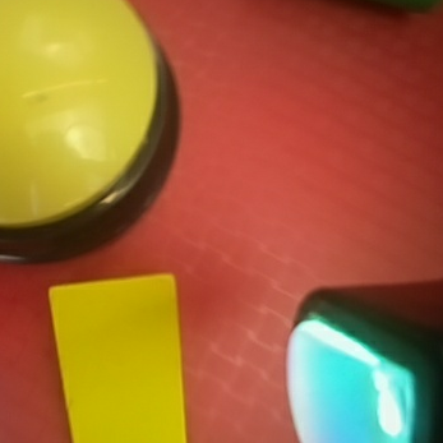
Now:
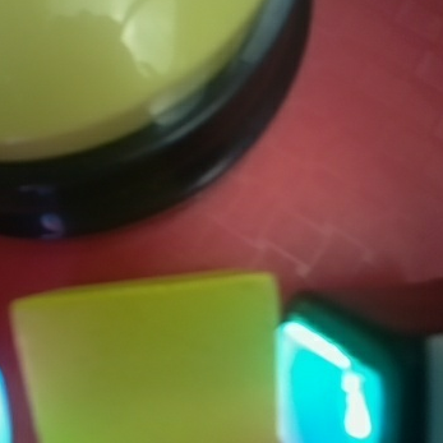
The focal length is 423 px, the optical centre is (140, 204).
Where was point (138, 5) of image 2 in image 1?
[79, 126]
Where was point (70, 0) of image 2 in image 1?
[41, 124]
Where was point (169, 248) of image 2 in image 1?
[111, 262]
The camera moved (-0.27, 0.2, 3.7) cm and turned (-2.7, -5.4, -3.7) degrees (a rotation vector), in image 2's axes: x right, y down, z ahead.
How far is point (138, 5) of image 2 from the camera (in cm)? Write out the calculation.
Match in image 1: (79, 126)
Lens distortion: small
Corrected for the turn = (79, 126) rotated by (2.7, 5.4, 3.7) degrees = (125, 103)
Disparity in y = 103 - 5 = 98 px
Pixels from centre = 103 - 204 = -101 px
Depth = (focal length * move down - pixels from centre * move ahead) / disparity = (423 * 0.2 - (-101) * 3.7) / 98 = (84.6 - (-373.7)) / 98 = 458.3 / 98 = 4.7 cm
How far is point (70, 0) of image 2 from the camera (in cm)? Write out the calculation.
Match in image 1: (41, 124)
Lens distortion: small
Corrected for the turn = (41, 124) rotated by (2.7, 5.4, 3.7) degrees = (87, 100)
Disparity in y = 100 - 0 = 100 px
Pixels from centre = 100 - 204 = -104 px
Depth = (focal length * move down - pixels from centre * move ahead) / disparity = (423 * 0.2 - (-104) * 3.7) / 100 = (84.6 - (-384.8)) / 100 = 469.4 / 100 = 4.7 cm
